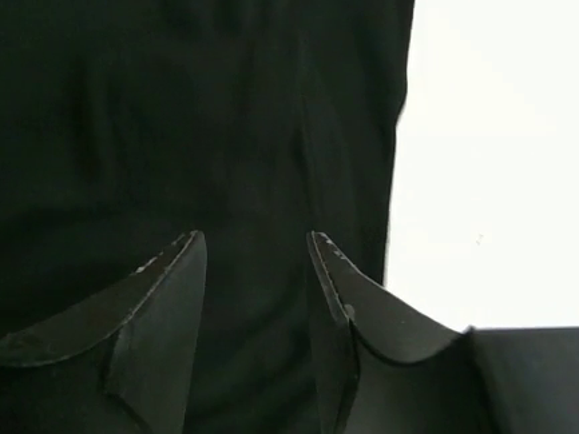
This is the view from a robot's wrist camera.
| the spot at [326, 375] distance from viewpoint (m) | 0.10 |
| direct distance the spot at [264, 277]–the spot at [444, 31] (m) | 0.15 |
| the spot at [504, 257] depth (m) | 0.28 |
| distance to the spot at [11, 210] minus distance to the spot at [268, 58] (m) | -0.04 |
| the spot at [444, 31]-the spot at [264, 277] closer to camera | spot at [264, 277] |
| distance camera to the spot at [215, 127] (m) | 0.20 |
